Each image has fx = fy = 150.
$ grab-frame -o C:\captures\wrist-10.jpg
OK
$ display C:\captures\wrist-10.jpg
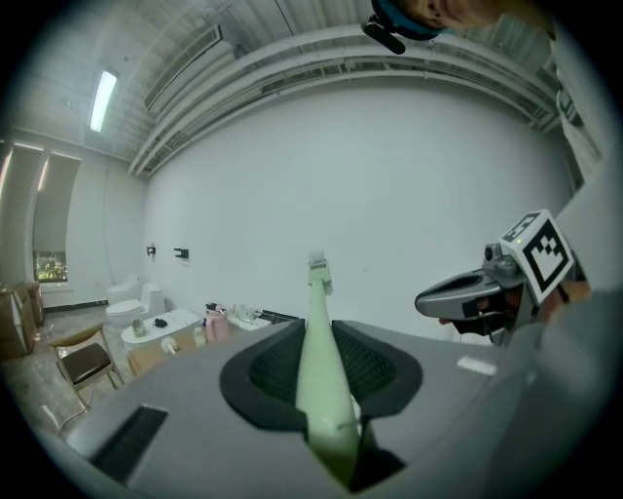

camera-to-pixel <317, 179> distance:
88.8cm
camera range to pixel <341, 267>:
83.2cm
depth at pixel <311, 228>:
89.1cm
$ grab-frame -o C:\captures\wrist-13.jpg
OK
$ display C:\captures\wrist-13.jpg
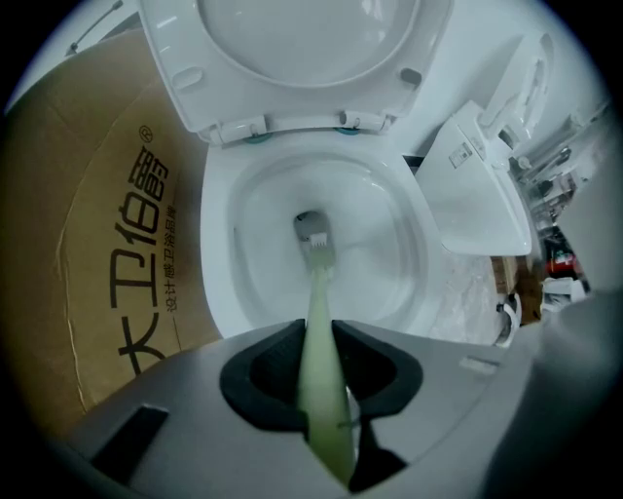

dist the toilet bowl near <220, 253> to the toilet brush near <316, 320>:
14.0cm
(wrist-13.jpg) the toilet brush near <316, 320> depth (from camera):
10.5cm
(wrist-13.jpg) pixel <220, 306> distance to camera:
14.9cm
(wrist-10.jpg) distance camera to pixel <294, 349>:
8.6cm
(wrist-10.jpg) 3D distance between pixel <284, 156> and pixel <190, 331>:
131.1cm
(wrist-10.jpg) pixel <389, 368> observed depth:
4.8cm
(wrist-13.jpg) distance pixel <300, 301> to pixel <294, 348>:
19.0cm
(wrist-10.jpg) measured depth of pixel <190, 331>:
64.7cm
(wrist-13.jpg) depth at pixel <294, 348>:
8.3cm
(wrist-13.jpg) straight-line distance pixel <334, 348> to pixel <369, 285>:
20.5cm
